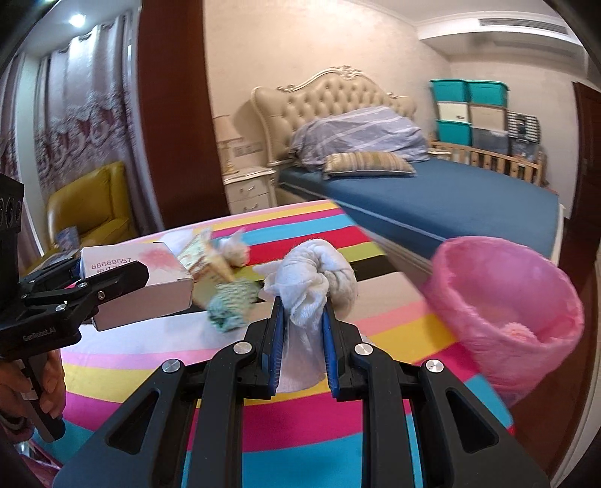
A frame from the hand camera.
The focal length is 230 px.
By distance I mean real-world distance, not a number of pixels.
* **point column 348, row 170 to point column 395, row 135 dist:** 0.8 m
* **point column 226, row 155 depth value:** 1.7 m
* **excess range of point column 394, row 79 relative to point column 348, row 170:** 0.9 m
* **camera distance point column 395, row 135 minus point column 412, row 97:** -0.7 m
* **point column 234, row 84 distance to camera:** 1.6 m
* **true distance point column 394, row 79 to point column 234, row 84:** 2.0 m
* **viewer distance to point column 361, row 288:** 0.3 m
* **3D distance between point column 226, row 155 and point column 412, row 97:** 2.6 m
